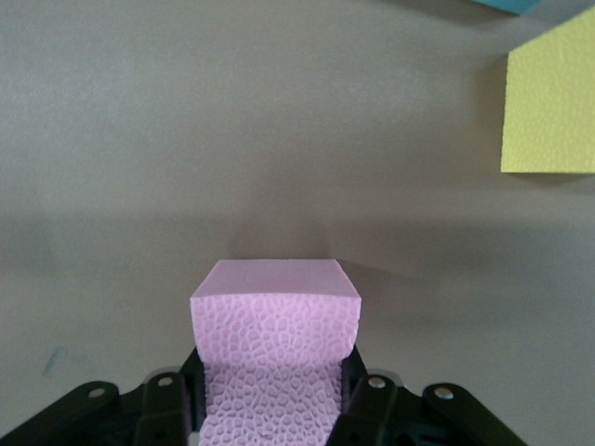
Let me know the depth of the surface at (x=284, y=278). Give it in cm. 14.6 centimeters
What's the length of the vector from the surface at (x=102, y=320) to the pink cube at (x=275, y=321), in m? 0.119 meters
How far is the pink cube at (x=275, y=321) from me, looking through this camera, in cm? 12.4 centimeters
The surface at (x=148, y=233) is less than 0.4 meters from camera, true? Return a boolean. true
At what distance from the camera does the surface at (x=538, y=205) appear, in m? 0.192 meters
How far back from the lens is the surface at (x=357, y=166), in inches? 7.2 inches
